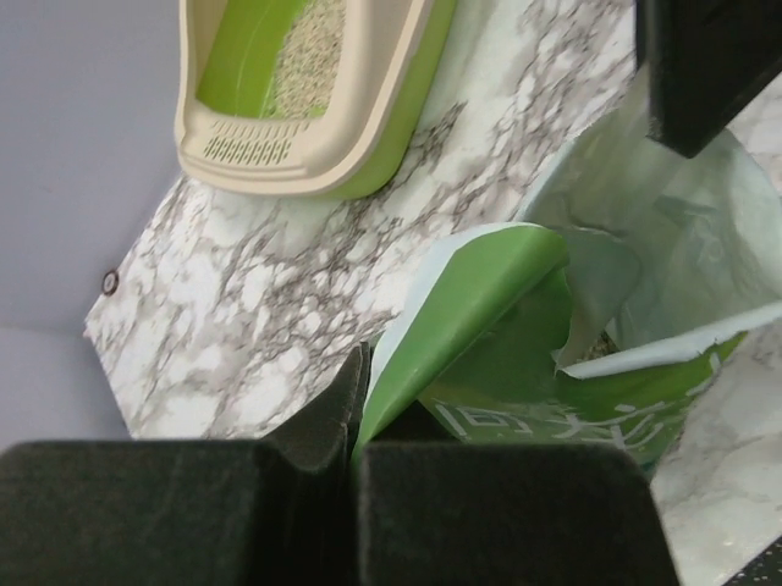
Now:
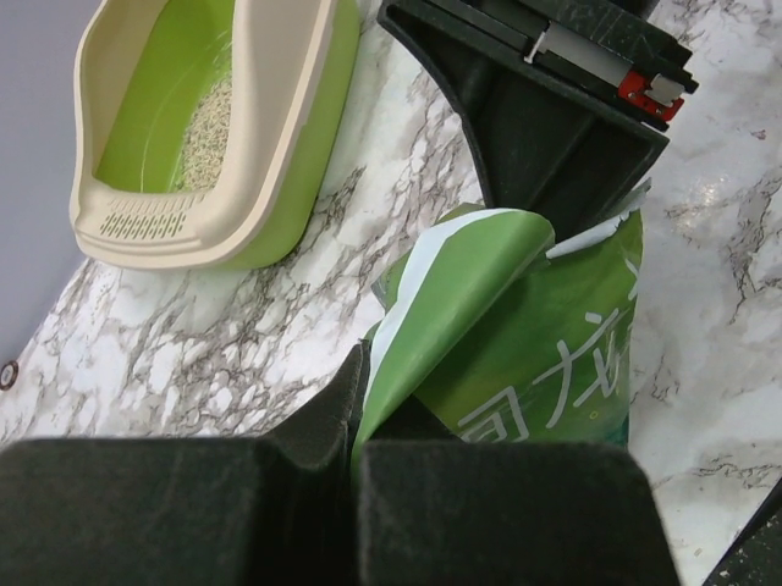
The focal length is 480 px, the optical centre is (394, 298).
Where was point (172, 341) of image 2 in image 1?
[264, 263]
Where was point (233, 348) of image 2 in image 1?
[324, 275]
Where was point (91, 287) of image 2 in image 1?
[184, 206]
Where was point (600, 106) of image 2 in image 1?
moved
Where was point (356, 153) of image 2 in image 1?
[457, 86]
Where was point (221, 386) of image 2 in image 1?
[311, 310]
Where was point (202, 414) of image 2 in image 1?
[292, 334]
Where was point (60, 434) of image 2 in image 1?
[158, 340]
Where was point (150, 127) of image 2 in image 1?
[246, 48]
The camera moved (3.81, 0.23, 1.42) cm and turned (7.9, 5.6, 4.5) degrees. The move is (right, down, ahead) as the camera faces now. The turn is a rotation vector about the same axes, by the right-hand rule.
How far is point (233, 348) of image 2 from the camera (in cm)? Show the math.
In image 1: (324, 275)
Lens distortion: small
Corrected for the turn = (324, 275) rotated by (-7.9, -5.6, -4.5) degrees = (276, 349)
Disparity in x = 276 − 233 = 43 px
Pixels from centre = 276 − 394 = -118 px
Depth = (focal length × move right − pixels from centre × move ahead) ÷ disparity = (480 × 3.81 − (-118) × 1.42) ÷ 43 = (1828.8 − (-167.56)) ÷ 43 = 1996.36 ÷ 43 = 46.4 cm
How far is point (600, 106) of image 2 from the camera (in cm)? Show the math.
In image 1: it moved, so can't triangulate
Estimated depth ≈ 14.8 cm
